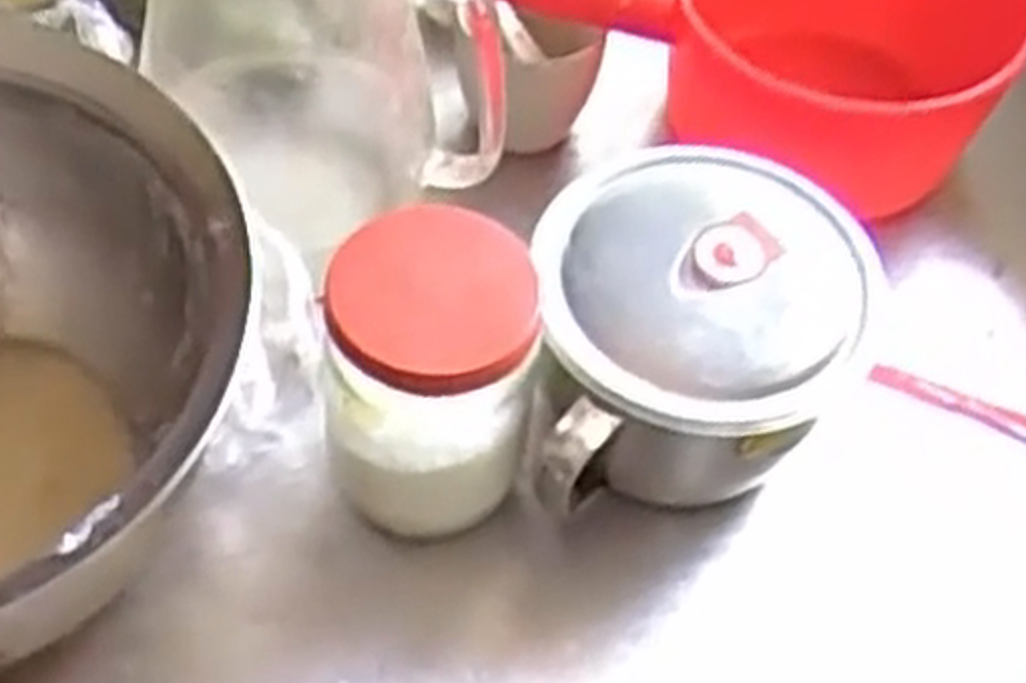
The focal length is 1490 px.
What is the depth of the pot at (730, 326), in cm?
66.4
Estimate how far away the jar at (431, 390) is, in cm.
62.0
